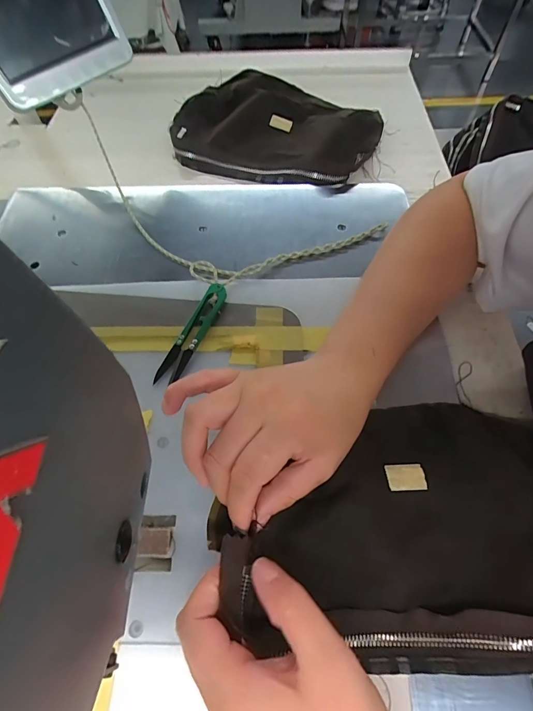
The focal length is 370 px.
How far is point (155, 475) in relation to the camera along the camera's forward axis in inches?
10.92

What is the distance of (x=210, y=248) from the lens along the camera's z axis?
1.282ft

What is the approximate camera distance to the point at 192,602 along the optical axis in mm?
191

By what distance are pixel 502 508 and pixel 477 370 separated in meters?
0.121

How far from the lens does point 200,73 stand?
22.75 inches

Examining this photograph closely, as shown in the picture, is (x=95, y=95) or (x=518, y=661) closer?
(x=518, y=661)

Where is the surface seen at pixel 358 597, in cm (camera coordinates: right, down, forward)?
(5.6, 14.8, 22.7)

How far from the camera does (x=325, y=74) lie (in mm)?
621

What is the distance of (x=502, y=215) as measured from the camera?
10.77 inches

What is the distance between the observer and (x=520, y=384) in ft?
1.037

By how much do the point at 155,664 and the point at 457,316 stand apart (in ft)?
1.167

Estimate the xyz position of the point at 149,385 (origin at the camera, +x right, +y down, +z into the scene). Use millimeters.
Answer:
(-97, 25, 309)

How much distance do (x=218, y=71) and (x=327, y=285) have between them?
437mm

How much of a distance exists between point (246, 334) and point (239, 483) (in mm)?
163

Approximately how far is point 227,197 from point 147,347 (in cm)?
20.5

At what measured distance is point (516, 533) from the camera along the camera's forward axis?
0.789 ft

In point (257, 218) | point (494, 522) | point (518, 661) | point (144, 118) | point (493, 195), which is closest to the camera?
point (518, 661)

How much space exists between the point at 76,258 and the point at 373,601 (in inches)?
15.63

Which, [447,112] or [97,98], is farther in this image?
[447,112]

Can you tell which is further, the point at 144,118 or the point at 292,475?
the point at 144,118

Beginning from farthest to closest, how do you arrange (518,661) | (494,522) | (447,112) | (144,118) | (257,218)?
(447,112) → (144,118) → (257,218) → (494,522) → (518,661)

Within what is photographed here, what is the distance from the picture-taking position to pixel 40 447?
0.276ft

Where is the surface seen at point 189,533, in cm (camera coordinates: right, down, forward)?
(-5.3, 12.3, 25.7)
